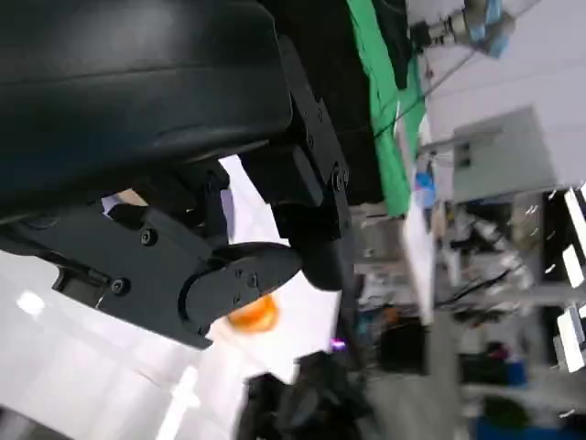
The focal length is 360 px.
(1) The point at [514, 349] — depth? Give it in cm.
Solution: 393.2 cm.
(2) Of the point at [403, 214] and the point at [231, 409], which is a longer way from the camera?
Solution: The point at [403, 214].
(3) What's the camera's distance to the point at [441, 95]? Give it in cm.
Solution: 201.6 cm.
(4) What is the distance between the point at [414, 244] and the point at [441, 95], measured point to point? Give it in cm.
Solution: 111.1 cm.
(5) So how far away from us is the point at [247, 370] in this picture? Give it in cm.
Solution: 49.7 cm.
